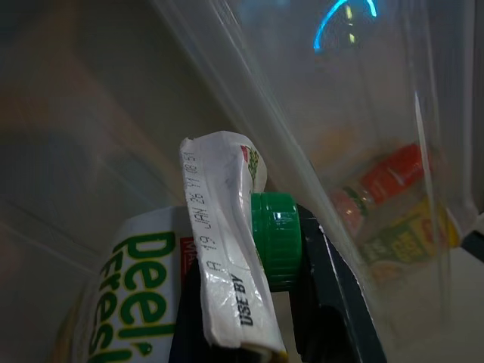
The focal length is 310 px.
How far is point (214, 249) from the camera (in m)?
0.070
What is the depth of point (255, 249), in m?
0.075
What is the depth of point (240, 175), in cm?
8.4
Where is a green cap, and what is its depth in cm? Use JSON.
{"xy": [276, 228], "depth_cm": 7.9}
